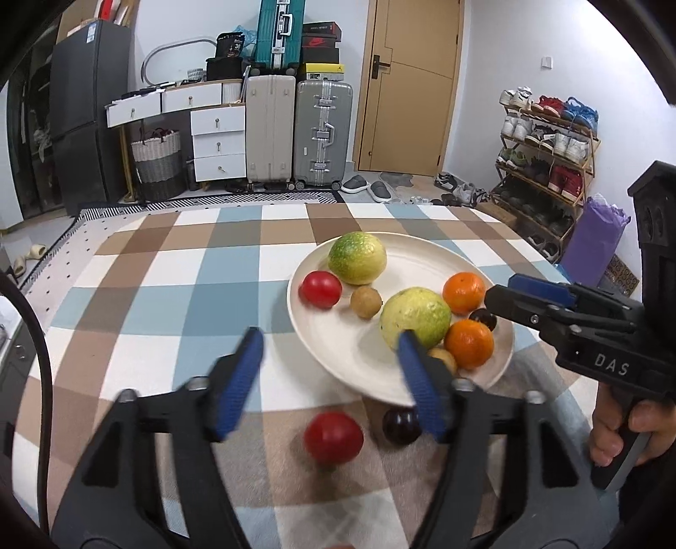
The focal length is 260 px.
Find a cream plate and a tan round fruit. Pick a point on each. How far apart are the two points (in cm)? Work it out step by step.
Cream plate: pixel (346, 343), depth ≈ 18.8 cm
Tan round fruit: pixel (364, 302), depth ≈ 20.0 cm
Gap across the image ≈ 3.4 cm
Depth gap = 20.0 - 18.8 = 1.2 cm
Total distance = sqrt(gap across the image^2 + depth gap^2) = sqrt(3.4^2 + 1.2^2) = 3.6 cm
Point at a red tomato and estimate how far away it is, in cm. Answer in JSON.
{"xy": [334, 439], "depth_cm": 10.9}
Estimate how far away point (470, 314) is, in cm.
20.1
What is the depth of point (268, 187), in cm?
161.0
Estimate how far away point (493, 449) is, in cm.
11.7
